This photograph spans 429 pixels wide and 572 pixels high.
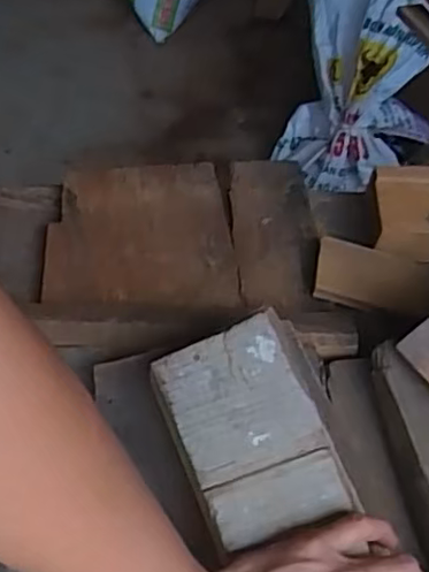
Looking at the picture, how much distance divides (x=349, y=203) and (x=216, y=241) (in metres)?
0.145

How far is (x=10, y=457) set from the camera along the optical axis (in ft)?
0.756

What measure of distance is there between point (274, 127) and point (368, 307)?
1.273 metres

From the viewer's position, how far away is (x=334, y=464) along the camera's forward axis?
0.435 metres

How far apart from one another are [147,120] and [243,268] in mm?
1350

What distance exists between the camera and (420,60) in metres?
1.454

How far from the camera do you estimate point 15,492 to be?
237 millimetres

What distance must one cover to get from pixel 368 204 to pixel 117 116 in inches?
53.24

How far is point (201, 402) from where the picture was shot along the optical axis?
456 mm

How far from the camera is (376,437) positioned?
541 millimetres

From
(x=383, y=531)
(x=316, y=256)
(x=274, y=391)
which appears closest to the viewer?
(x=383, y=531)

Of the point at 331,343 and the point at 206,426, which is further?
the point at 331,343

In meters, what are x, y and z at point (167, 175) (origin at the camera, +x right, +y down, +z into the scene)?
(-0.046, -0.108, 0.700)

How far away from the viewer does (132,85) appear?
1.904 metres

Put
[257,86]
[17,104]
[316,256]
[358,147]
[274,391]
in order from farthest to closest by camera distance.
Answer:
[17,104], [257,86], [358,147], [316,256], [274,391]

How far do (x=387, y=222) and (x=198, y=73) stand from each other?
51.20 inches

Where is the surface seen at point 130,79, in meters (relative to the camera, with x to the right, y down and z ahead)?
(-0.224, -0.551, 1.916)

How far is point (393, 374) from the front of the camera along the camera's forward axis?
52.0 centimetres

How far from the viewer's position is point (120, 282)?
623 mm

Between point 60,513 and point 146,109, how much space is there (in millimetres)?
1740

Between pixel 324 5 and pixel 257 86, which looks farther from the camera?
pixel 257 86

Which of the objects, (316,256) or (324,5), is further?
(324,5)

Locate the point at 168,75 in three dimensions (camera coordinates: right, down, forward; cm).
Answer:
(-12.1, -55.5, 188.4)
